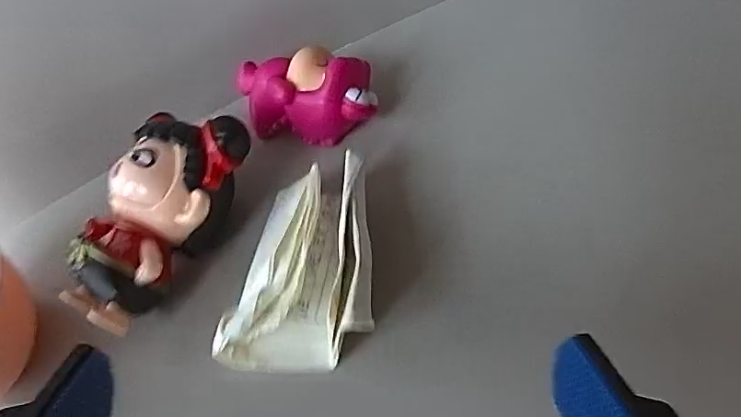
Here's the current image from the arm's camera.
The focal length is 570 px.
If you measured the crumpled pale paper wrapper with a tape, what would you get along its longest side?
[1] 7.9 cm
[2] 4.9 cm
[1] 7.9 cm
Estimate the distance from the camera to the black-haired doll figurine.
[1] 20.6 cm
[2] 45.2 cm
[1] 20.6 cm
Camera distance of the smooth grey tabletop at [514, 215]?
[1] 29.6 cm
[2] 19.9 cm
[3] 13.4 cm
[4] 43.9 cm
[2] 19.9 cm
